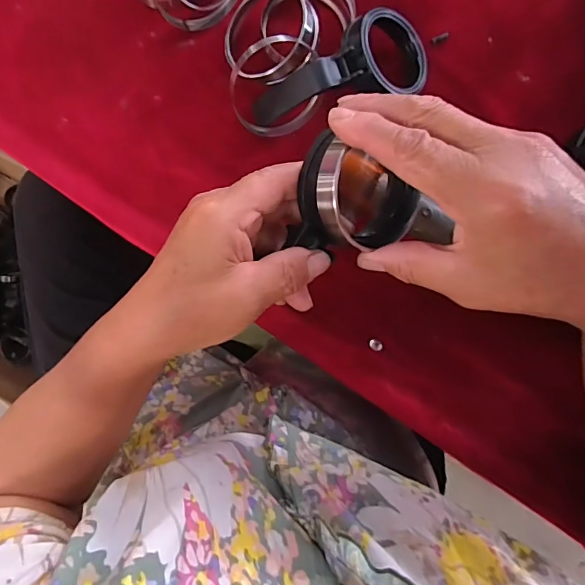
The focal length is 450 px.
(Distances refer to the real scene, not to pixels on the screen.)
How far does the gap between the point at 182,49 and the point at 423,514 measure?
1.201ft

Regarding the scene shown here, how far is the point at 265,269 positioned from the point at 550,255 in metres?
0.12

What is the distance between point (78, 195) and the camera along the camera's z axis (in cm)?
32.8

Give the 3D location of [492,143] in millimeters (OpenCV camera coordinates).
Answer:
(82, -66, 204)

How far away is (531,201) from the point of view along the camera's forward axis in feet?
0.64

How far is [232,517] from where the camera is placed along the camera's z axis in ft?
0.84

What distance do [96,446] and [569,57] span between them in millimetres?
455

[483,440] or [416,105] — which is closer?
[416,105]

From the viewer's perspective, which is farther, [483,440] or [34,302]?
[34,302]

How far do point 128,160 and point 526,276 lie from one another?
278mm

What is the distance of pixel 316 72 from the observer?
303 mm

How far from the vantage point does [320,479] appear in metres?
0.30

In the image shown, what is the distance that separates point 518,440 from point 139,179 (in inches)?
13.17

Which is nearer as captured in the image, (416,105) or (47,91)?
(416,105)

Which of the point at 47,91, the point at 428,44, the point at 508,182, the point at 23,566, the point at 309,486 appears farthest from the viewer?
the point at 428,44

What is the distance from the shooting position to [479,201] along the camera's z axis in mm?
202

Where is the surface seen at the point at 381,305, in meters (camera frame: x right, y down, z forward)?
(0.061, 0.006, 0.354)

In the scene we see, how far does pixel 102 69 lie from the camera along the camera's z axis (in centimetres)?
33.3

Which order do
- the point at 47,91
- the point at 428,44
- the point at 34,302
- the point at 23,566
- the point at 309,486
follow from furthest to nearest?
the point at 34,302 > the point at 428,44 > the point at 47,91 > the point at 309,486 > the point at 23,566

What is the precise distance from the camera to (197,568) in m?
0.24

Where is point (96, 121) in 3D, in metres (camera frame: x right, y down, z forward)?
(-0.163, -0.142, 0.332)

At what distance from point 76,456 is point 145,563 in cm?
9.1

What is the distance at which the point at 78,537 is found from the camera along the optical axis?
240mm
